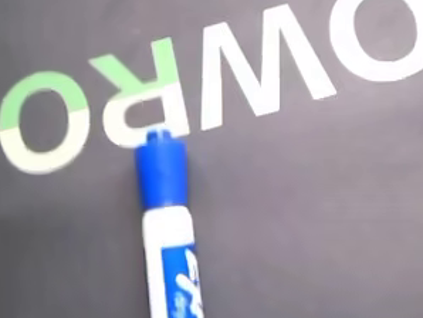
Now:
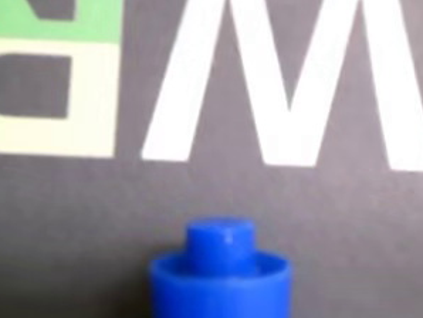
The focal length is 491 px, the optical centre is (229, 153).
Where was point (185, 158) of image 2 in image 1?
[221, 124]
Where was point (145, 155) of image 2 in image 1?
[203, 128]
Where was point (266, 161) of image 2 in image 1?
[256, 114]
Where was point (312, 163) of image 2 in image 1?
[278, 109]
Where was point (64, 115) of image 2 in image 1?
[164, 120]
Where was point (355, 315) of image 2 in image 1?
[318, 171]
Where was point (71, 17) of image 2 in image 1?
[156, 78]
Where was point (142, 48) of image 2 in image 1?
[189, 81]
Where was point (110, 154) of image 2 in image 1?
[188, 131]
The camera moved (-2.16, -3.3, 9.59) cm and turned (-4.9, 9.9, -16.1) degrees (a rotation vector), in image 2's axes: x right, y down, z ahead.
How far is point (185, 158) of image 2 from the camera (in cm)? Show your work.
Same point in image 1: (221, 124)
Lens distortion: small
Corrected for the turn = (221, 124) rotated by (4.9, -9.9, 16.1) degrees = (150, 68)
Shift in y = 68 - 158 = -90 px
Pixels from centre = 68 - 153 = -85 px
Depth = (focal length * move down - pixels from centre * move ahead) / shift = (491 * (-3.3) - (-85) * 9.59) / (-90) = (-1620.3 - (-815.15)) / (-90) = -805.15 / (-90) = 8.9 cm
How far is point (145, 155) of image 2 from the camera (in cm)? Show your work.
Same point in image 1: (203, 128)
Lens distortion: small
Corrected for the turn = (203, 128) rotated by (4.9, -9.9, 16.1) degrees = (131, 66)
Shift in y = 66 - 155 = -89 px
Pixels from centre = 66 - 153 = -87 px
Depth = (focal length * move down - pixels from centre * move ahead) / shift = (491 * (-3.3) - (-87) * 9.59) / (-89) = (-1620.3 - (-834.33)) / (-89) = -785.97 / (-89) = 8.8 cm
